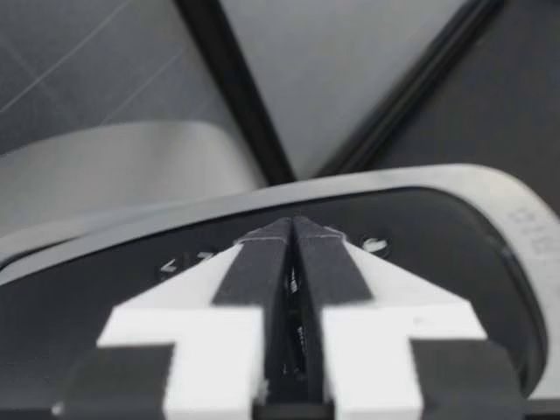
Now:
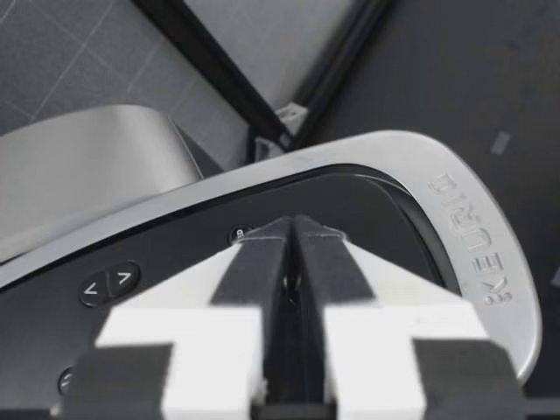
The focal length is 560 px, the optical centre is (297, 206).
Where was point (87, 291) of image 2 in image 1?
[154, 274]
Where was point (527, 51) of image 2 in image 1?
[543, 165]
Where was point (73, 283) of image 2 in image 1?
[139, 266]
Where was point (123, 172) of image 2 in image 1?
[193, 179]
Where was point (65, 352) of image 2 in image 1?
hidden
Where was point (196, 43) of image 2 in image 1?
[247, 102]
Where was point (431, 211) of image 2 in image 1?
[512, 238]
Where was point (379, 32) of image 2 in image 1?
[403, 132]
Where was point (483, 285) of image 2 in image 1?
out of view
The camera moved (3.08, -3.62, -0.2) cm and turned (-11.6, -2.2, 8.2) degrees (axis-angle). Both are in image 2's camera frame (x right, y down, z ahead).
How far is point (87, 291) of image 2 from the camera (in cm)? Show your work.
Same point in image 1: (154, 274)
Lens distortion: small
Corrected for the turn = (154, 274) rotated by (11.6, 2.2, -8.2) degrees = (181, 178)
Disparity in y = 178 - 291 = -113 px
Pixels from centre = 178 - 206 = -28 px
Depth = (focal length * move down - pixels from centre * move ahead) / disparity = (560 * (-3.62) - (-28) * (-0.2)) / (-113) = (-2027.2 - 5.6) / (-113) = -2032.8 / (-113) = 18.0 cm
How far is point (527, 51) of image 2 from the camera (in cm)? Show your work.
Same point in image 1: (543, 165)
Lens distortion: small
Corrected for the turn = (543, 165) rotated by (11.6, 2.2, -8.2) degrees = (563, 7)
Disparity in y = 7 - 51 = -44 px
Pixels from centre = 7 - 206 = -199 px
Depth = (focal length * move down - pixels from centre * move ahead) / disparity = (560 * (-3.62) - (-199) * (-0.2)) / (-44) = (-2027.2 - 39.8) / (-44) = -2067 / (-44) = 47.0 cm
